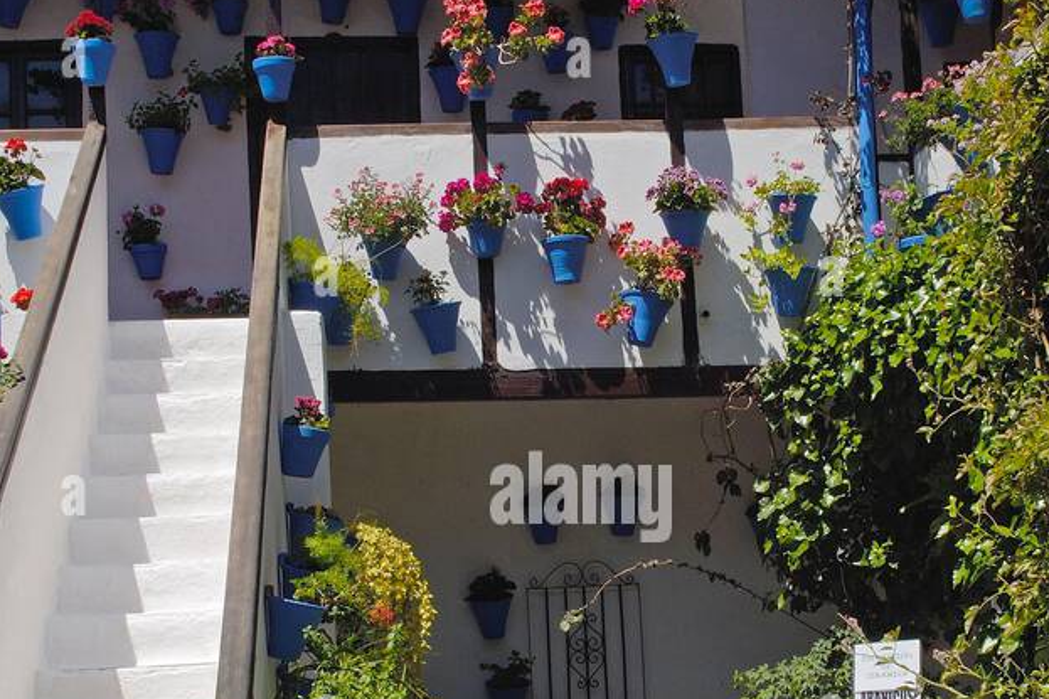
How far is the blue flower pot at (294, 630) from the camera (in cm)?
687.9
